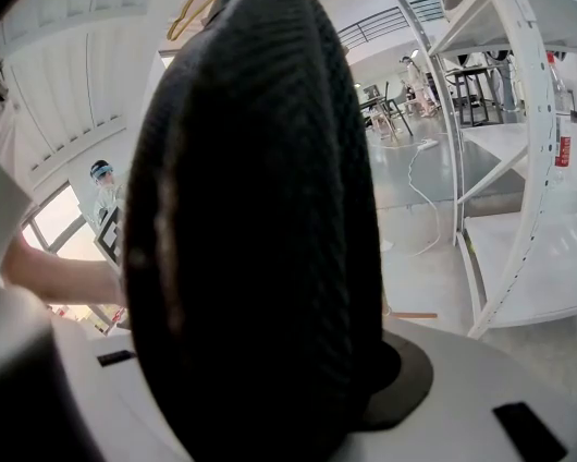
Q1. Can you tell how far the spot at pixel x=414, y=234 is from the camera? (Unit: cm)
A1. 87.1 cm

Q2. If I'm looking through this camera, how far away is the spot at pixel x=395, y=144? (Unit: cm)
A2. 194.8 cm

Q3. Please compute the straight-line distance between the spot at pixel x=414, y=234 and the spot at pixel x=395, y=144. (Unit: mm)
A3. 1857 mm

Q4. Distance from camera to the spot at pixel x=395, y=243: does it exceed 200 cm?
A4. Nope

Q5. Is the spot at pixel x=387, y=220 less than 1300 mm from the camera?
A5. Yep

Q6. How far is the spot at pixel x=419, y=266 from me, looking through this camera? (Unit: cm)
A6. 77.1 cm

